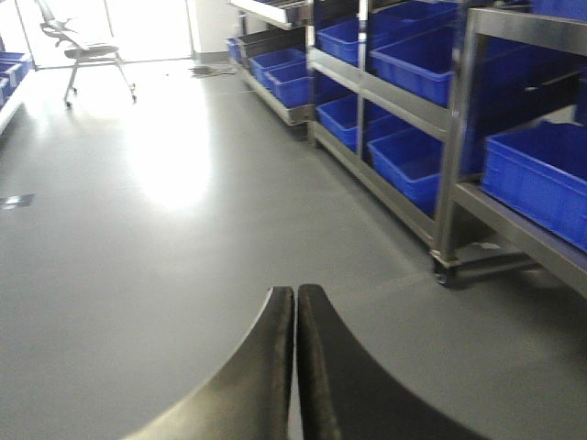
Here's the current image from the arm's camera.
### Find an office chair and give the pixel.
(87, 50)

### how far away is the spot at pixel (550, 43) from the camera in this shot
Reply in plain English.
The depth is 0.95 meters.

